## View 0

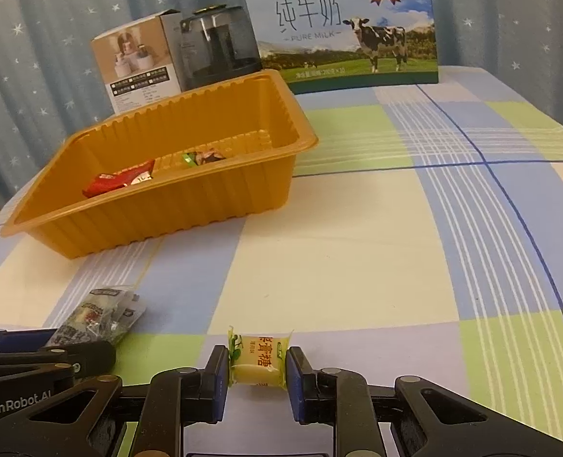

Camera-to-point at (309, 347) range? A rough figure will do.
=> ~0.19 m.
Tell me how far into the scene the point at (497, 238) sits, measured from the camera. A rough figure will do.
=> ~0.23 m.
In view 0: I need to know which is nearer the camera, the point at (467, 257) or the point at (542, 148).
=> The point at (467, 257).
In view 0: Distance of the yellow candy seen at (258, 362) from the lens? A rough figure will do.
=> ~0.13 m.
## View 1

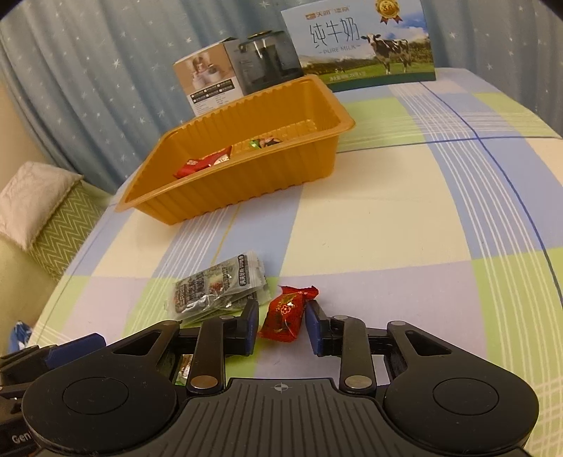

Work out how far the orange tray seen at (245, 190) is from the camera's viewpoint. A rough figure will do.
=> ~0.28 m.
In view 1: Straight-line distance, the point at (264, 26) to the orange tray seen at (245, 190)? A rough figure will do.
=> ~0.66 m.
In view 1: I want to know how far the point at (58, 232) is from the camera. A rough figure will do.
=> ~0.79 m.
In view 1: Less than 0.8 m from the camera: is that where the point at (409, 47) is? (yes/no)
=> Yes.
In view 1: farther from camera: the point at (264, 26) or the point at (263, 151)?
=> The point at (264, 26).
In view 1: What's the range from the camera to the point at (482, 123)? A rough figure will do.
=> ~0.25 m.
